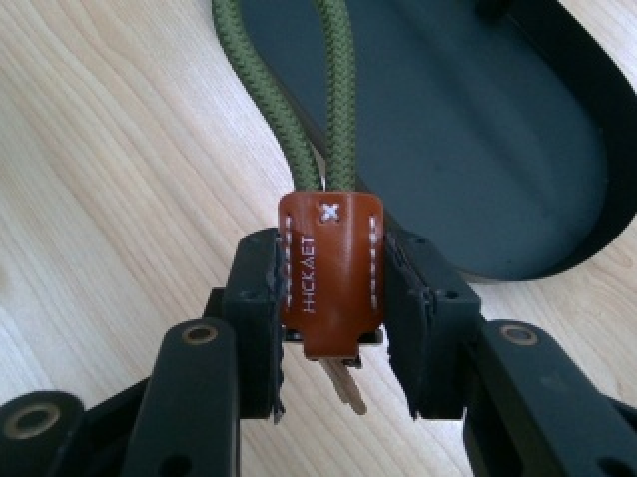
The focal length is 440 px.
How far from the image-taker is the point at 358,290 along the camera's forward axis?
0.096 meters

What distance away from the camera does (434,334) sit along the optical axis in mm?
76

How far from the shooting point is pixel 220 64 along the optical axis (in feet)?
0.861

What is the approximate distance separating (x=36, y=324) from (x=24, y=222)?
0.192ft

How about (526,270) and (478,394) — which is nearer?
(478,394)

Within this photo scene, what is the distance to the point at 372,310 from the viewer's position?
0.317 feet

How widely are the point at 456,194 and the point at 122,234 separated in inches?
7.56

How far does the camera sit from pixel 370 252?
97 millimetres

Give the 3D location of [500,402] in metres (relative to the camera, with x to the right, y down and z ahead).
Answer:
(0.026, 0.024, 0.064)

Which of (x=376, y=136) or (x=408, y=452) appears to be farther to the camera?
(x=376, y=136)

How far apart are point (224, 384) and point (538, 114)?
270 mm

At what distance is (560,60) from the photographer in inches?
10.50

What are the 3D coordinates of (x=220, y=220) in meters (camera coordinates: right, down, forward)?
(-0.056, -0.010, 0.245)

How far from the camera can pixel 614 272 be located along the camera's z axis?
254mm

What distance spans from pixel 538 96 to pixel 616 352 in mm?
153

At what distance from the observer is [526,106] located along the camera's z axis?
0.268m

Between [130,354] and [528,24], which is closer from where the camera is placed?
[130,354]
